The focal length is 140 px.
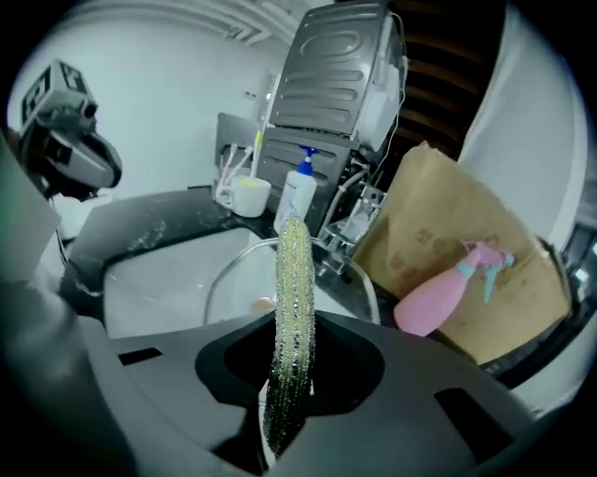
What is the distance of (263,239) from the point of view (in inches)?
12.31

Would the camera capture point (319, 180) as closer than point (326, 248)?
No

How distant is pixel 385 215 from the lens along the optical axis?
0.26 meters

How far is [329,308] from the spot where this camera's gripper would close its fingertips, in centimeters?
15.1

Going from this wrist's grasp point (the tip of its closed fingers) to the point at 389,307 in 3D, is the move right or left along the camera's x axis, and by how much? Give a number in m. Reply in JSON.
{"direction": "right", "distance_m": 0.189}

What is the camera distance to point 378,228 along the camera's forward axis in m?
0.28

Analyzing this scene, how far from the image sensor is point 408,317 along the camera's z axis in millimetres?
196

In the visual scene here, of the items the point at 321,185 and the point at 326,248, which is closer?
the point at 326,248

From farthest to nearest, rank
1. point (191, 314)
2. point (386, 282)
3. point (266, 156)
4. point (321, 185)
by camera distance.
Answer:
point (266, 156)
point (321, 185)
point (386, 282)
point (191, 314)

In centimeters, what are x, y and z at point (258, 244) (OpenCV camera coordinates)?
(-8.0, 1.6, 28.6)

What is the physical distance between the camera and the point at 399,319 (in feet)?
0.68

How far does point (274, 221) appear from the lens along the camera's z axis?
0.35m

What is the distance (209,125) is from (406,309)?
2.27 m

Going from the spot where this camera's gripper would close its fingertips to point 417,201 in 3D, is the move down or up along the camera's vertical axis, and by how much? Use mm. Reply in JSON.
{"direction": "up", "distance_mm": 114}

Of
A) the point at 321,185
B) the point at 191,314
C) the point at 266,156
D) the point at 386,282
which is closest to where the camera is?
the point at 191,314

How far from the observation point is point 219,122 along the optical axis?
1.30 metres

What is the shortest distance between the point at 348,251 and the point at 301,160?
20.37 inches

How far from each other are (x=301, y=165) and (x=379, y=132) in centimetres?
49.8

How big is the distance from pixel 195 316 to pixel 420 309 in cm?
40.2

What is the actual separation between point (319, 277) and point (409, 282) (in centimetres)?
18.9

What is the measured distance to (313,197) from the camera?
2.011 feet

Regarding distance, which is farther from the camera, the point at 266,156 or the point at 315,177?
the point at 266,156

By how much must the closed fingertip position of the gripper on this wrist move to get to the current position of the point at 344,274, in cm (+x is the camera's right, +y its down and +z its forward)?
(10.3, 2.3, 16.5)

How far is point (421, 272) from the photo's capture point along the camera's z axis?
0.707 ft

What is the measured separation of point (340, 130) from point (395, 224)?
0.46 meters

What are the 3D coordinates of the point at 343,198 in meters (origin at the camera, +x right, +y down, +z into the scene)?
(0.202, -0.167, 0.585)

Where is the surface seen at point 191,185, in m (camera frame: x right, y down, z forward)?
(-1.418, -0.689, 1.569)
